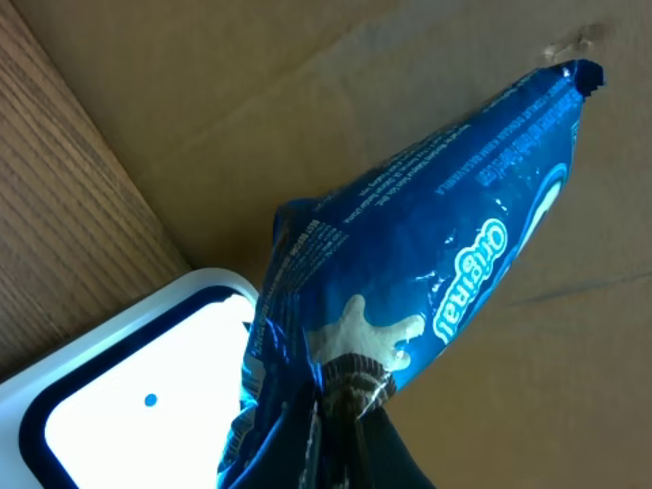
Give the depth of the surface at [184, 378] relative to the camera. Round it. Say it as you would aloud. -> Six inches.
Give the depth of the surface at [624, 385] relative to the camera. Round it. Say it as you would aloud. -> Eight inches.
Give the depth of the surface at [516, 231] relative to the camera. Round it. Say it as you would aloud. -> Four inches.
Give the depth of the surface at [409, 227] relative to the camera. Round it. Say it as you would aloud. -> Four inches.
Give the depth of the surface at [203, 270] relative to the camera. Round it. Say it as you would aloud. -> Seven inches.
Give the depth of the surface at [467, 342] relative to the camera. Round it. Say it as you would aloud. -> Nine inches.
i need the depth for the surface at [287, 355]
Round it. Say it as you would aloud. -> Four inches.
